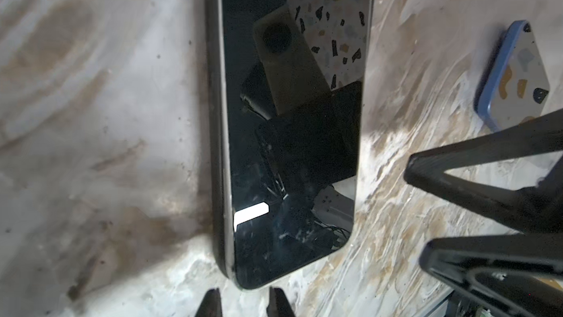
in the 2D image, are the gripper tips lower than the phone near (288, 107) Yes.
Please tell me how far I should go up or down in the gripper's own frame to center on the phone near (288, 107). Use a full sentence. In the gripper's frame, the vertical correction needed to align with the phone near (288, 107) is 2.1 inches up.
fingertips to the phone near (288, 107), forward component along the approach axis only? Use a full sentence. The axial distance from the jaws to the phone near (288, 107) is 1.7 inches.
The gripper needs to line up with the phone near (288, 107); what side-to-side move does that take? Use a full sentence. The left/right gap between the gripper fingers and the phone near (288, 107) measures 0.7 inches to the right.
